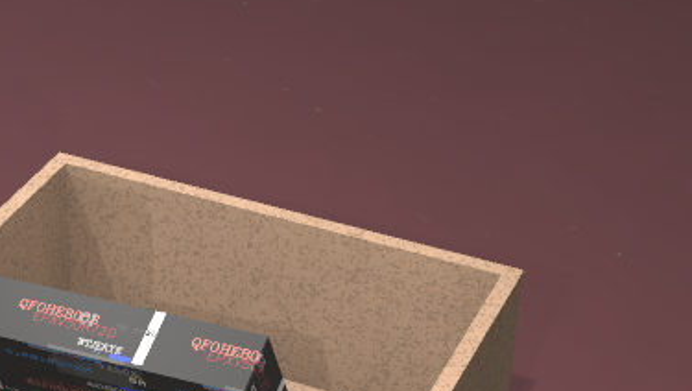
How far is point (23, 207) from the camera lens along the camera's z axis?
44.30 inches

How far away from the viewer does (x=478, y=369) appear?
104.1 cm

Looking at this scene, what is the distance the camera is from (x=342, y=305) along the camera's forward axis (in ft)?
3.736

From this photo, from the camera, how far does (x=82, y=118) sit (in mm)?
1456

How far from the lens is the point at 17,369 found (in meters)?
1.048

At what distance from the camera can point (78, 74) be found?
151.7 cm

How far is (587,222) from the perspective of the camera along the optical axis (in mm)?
1364
